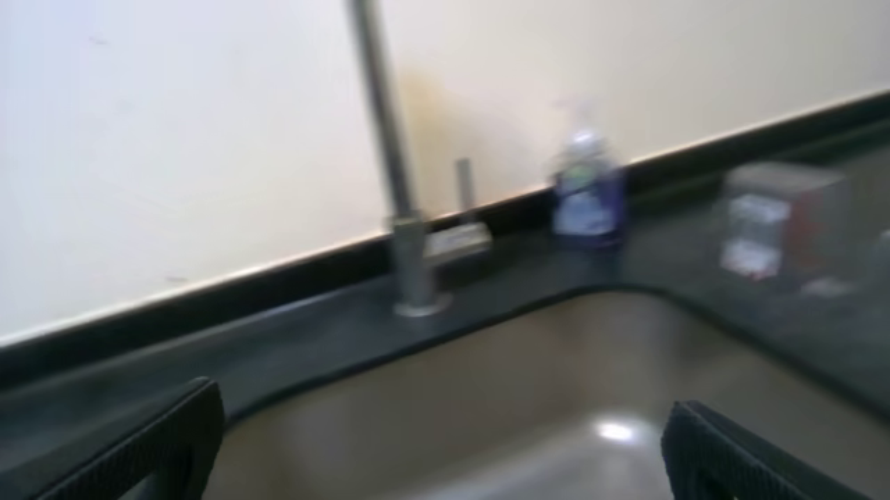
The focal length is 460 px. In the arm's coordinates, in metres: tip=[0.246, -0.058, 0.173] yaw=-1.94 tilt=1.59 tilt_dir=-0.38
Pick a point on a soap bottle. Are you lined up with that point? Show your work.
Soap bottle: pixel (584, 188)
Going straight down, the gripper lands: below the picture
Error right in the picture ≈ 0.122 m
Error up in the picture ≈ 0.391 m
Picture right, in the arm's axes = (cos(yaw), sin(yaw)) = (cos(-1.94), sin(-1.94)) = (-0.361, -0.933)
Picture up, in the arm's axes = (-sin(yaw), cos(yaw)) = (0.933, -0.361)
Move = error right × picture right + error up × picture up = 0.122 × (-0.361, -0.933) + 0.391 × (0.933, -0.361) = (0.321, -0.255) m
Goal = tip + move = (0.246, -0.058) + (0.321, -0.255) = (0.567, -0.313) m
Length of the move = √(0.321² + (-0.255)²) = 0.410 m
Lined up (within 0.02 m)? 0.410 ≥ 0.02, so no
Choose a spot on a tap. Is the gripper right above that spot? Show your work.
Tap: pixel (397, 209)
Going straight down, the gripper lands: below the picture
Error right in the picture ≈ -0.061 m
Error up in the picture ≈ 0.308 m
Picture right, in the arm's axes = (cos(yaw), sin(yaw)) = (cos(-1.94), sin(-1.94)) = (-0.361, -0.933)
Picture up, in the arm's axes = (-sin(yaw), cos(yaw)) = (0.933, -0.361)
Move = error right × picture right + error up × picture up = -0.061 × (-0.361, -0.933) + 0.308 × (0.933, -0.361) = (0.309, -0.054) m
Goal = tip + move = (0.246, -0.058) + (0.309, -0.054) = (0.555, -0.112) m
Length of the move = √(0.309² + (-0.054)²) = 0.314 m
Lined up (within 0.02 m)? 0.314 ≥ 0.02, so no
